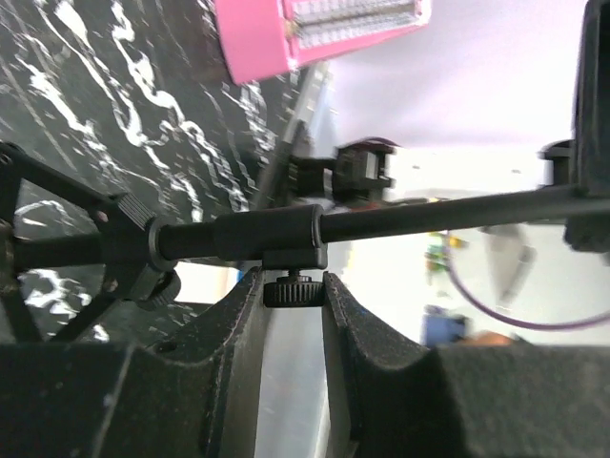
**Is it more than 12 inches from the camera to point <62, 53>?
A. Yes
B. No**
B.

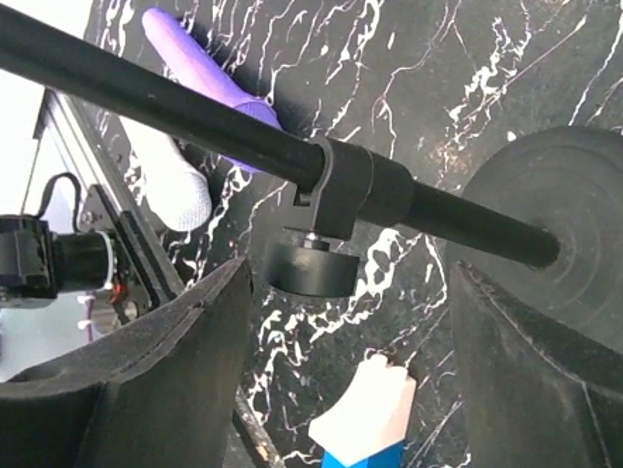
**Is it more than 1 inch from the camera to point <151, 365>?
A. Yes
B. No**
A.

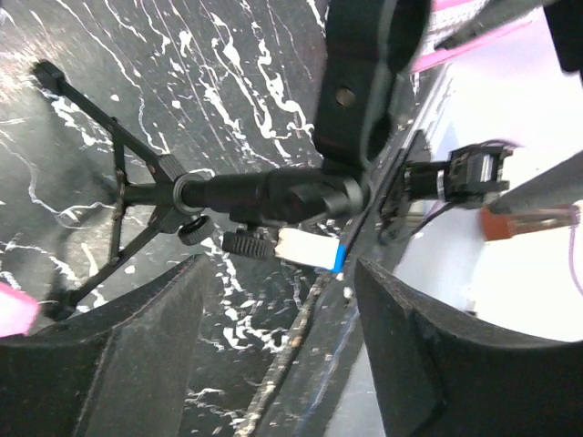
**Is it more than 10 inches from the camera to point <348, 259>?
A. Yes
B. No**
A.

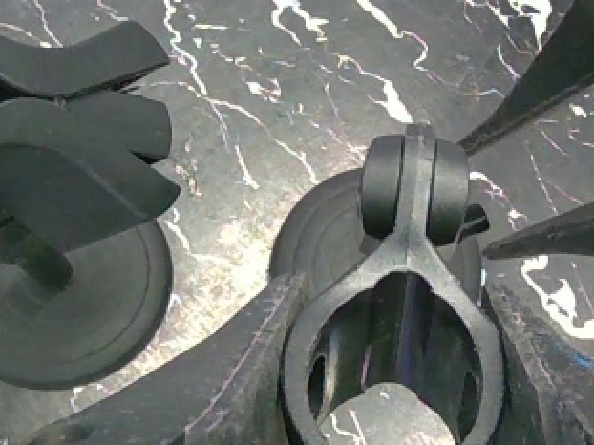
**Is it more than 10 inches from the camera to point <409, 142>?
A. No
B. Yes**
A.

